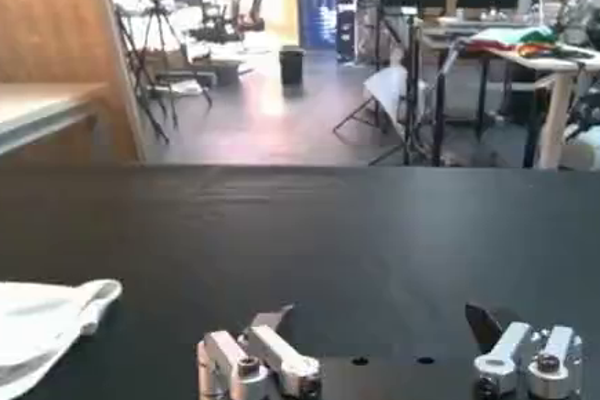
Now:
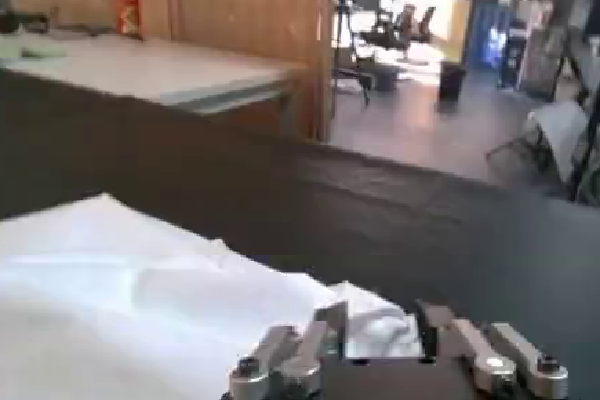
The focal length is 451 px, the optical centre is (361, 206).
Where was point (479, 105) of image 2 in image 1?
[323, 83]
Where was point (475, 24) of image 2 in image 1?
[304, 4]
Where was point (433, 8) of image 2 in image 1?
out of view
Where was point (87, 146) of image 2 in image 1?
out of view
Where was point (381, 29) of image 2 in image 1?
[211, 24]
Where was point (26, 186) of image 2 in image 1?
out of view
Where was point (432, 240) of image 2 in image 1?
[186, 221]
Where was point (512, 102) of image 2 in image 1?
[353, 75]
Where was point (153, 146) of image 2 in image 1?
out of view
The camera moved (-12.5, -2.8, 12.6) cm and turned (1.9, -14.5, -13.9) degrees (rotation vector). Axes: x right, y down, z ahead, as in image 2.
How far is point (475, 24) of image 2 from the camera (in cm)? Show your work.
Same point in image 1: (304, 4)
Lens distortion: small
Without the rotation = (304, 4) rotated by (-1.9, 14.5, 13.9) degrees = (466, 25)
Disparity in x = 466 − 475 = -9 px, too small to triangulate
Estimated depth ≈ 658.0 cm
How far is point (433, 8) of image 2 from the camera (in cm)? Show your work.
Same point in image 1: out of view, so can't triangulate
Estimated depth ≈ 639.4 cm
